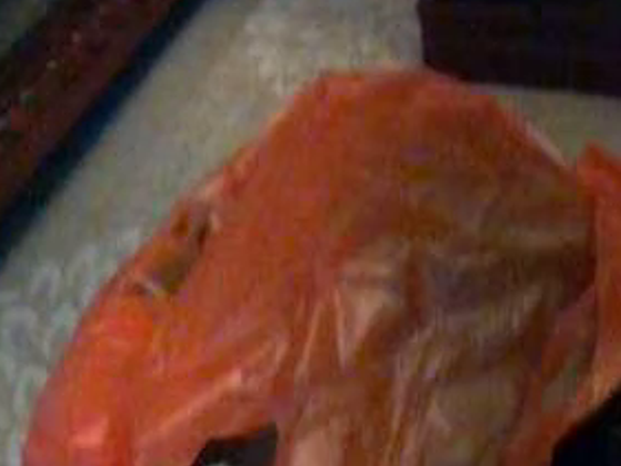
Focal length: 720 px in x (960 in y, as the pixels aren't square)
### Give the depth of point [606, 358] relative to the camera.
23.5 cm.

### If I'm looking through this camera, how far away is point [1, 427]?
71.4 cm.

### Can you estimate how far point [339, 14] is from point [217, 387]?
76.0 cm.

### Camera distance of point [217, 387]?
26.2 cm.

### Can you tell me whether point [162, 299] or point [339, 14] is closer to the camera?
Point [162, 299].

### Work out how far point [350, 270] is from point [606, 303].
9.6 cm.

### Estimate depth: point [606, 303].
24.8 cm.

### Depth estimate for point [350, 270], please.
28.0 cm.

